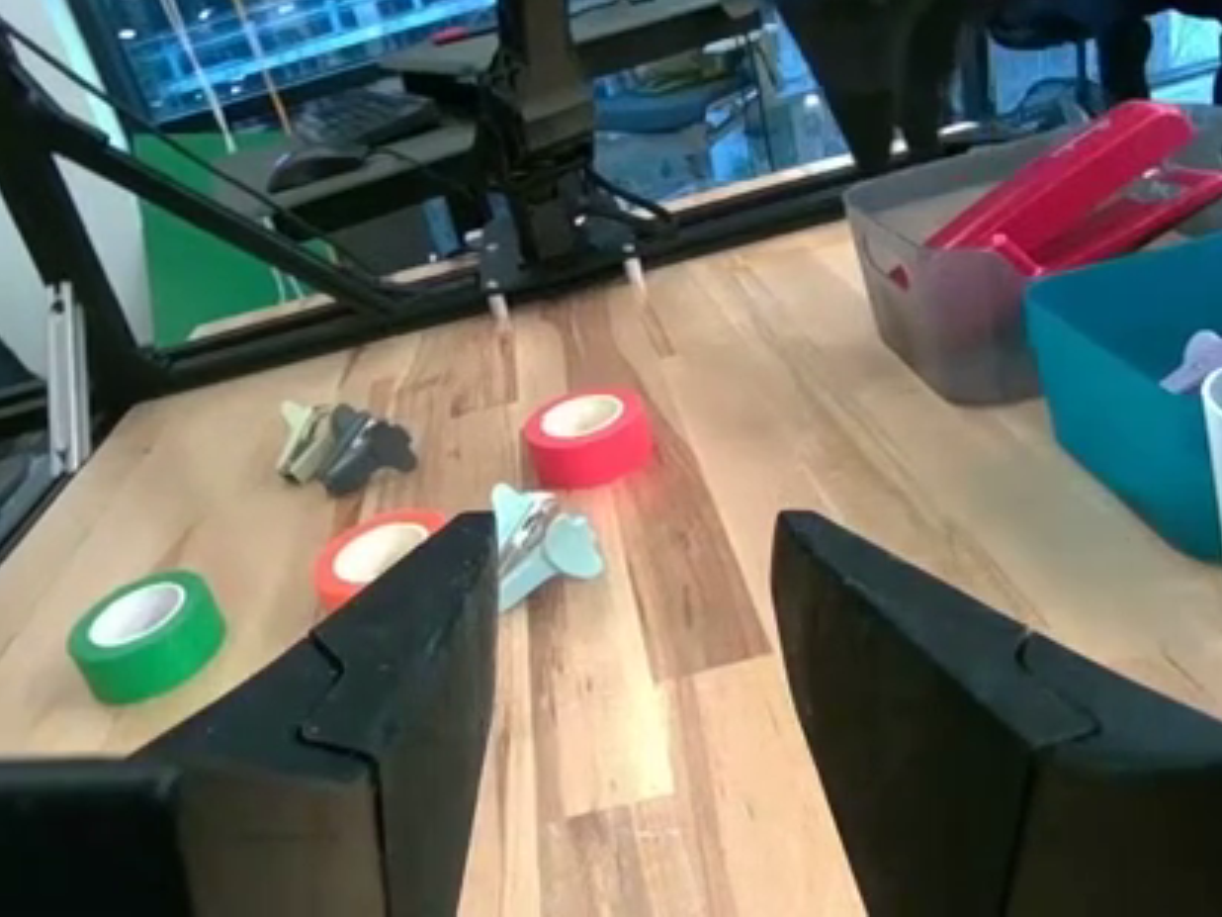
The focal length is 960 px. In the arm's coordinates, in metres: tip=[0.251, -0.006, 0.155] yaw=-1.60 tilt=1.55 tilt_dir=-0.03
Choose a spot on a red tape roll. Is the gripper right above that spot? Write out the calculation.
Red tape roll: pixel (588, 428)
Where the gripper would land: below the picture
Gap right in the picture ≈ -0.031 m
Gap up in the picture ≈ 0.352 m
Picture right, in the arm's axes = (cos(yaw), sin(yaw)) = (cos(-1.60), sin(-1.60)) = (-0.029, -1.000)
Picture up, in the arm's axes = (-sin(yaw), cos(yaw)) = (1.000, -0.029)
Move = gap right * picture right + gap up * picture up = -0.031 * (-0.029, -1.000) + 0.352 * (1.000, -0.029) = (0.353, 0.021) m
Target = tip + move = (0.251, -0.006) + (0.353, 0.021) = (0.604, 0.015) m
Length of the move = sqrt(0.353^2 + 0.021^2) = 0.354 m
Lined up (within 0.02 m)? 0.354 >= 0.02, so no
